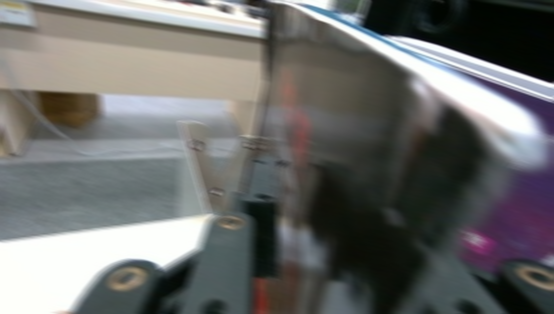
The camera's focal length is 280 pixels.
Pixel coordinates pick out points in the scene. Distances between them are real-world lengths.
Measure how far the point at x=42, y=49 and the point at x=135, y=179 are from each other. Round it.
Somewhere around 2 ft.
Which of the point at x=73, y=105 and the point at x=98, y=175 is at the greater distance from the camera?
The point at x=73, y=105, it's more distant.
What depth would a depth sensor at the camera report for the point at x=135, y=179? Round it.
It's about 4 ft away.
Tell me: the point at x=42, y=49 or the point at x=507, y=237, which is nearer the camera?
The nearer one is the point at x=507, y=237.
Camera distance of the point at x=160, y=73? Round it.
Roughly 4 ft.
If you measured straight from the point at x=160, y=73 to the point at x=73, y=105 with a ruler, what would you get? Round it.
Roughly 2 ft.
